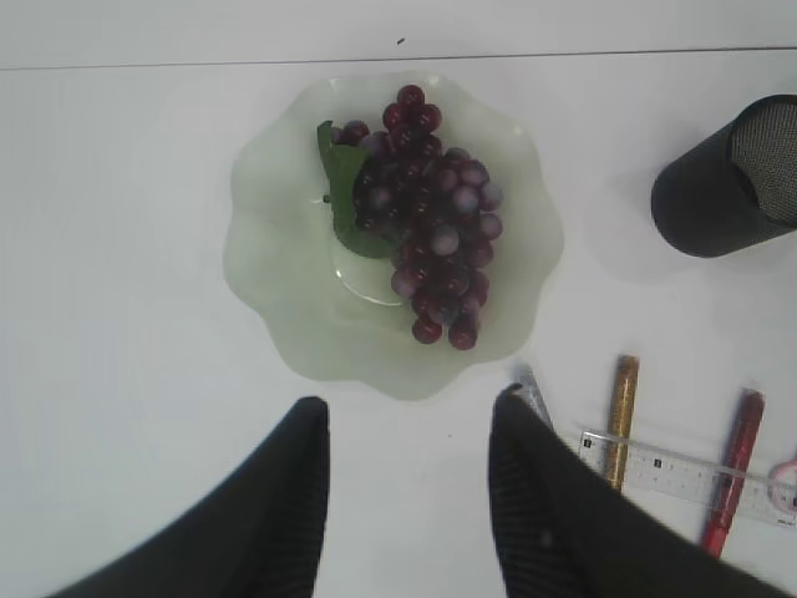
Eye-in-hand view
Looking at this frame, should the TCP go left to align with the grape @ [430, 224]?
No

How far is the grape @ [430, 224] in front of your fingers, counting only the gripper's forward direction (mm)?
Close to 263 mm.

Distance the end effector must still advance to come level with the plate @ [280, 287] (mm)?
278 mm.

How far should the hand move laterally to line up with the plate @ [280, 287] (mm)?
83 mm to the left, more or less.

